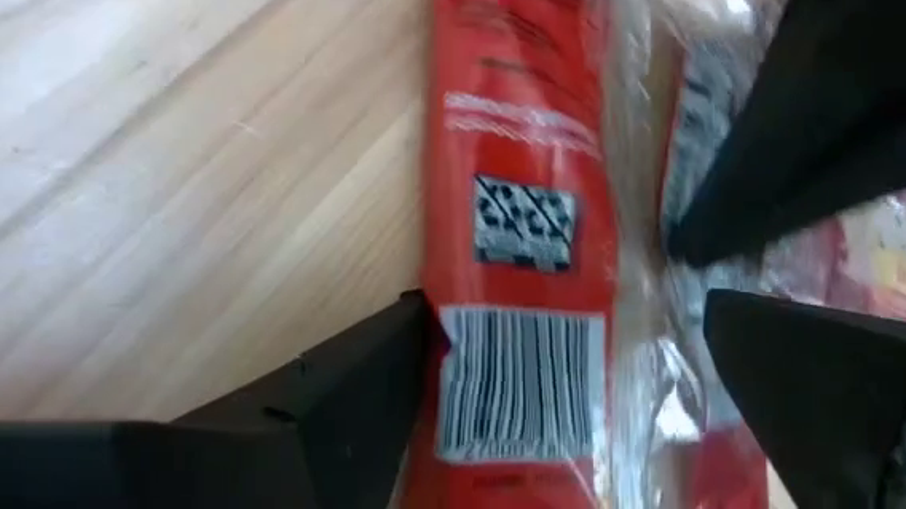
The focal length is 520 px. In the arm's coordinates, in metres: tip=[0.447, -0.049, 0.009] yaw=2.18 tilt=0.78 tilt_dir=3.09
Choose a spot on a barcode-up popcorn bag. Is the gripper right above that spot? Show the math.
Barcode-up popcorn bag: pixel (519, 236)
Where the gripper would land: (562, 317)
Offset right in the image: about -0.013 m
Offset up in the image: about 0.015 m
Image right, in the arm's axes = (cos(yaw), sin(yaw)) = (cos(2.18), sin(2.18)) = (-0.572, 0.820)
Image up, in the arm's axes = (-sin(yaw), cos(yaw)) = (-0.820, -0.572)
Move = offset right * image right + offset up * image up = -0.013 * (-0.572, 0.820) + 0.015 * (-0.820, -0.572) = (-0.005, -0.019) m
Goal = tip + move = (0.447, -0.049) + (-0.005, -0.019) = (0.442, -0.068) m
Length of the move = sqrt((-0.005)^2 + (-0.019)^2) = 0.01965 m
Lined up (within 0.02 m)? 0.01965 < 0.02, so yes
